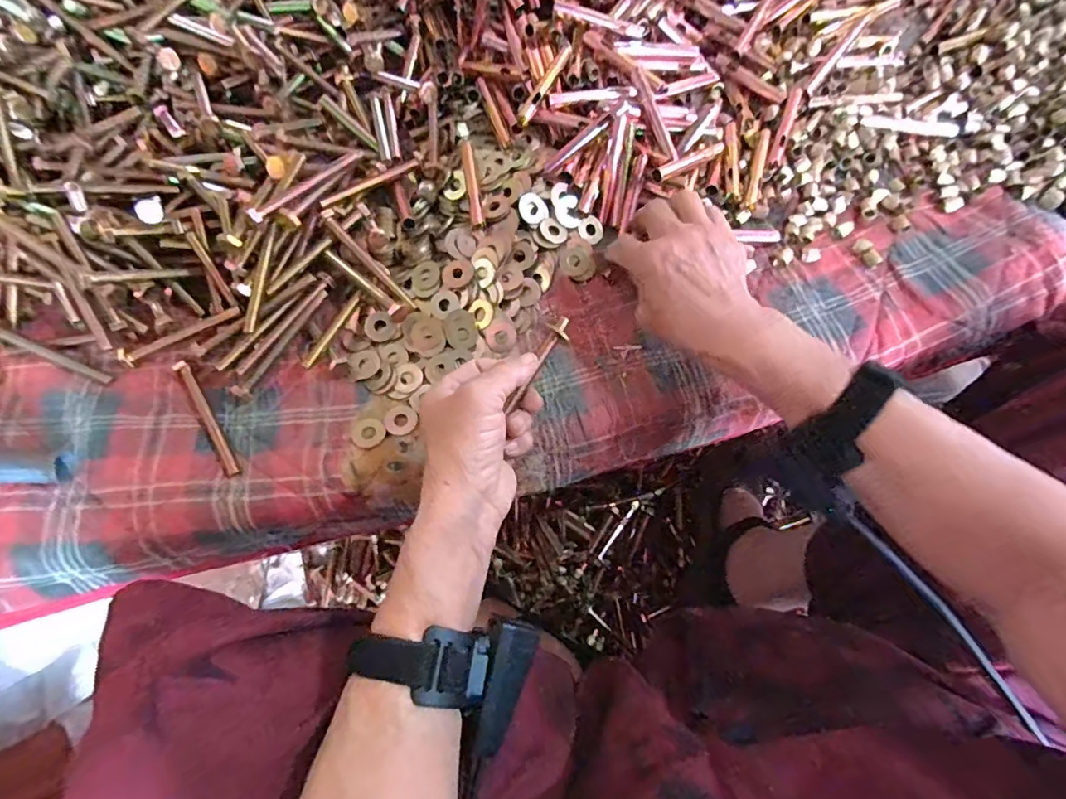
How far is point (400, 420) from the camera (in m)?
0.386
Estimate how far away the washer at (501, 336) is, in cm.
40.8
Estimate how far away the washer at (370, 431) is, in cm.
38.5
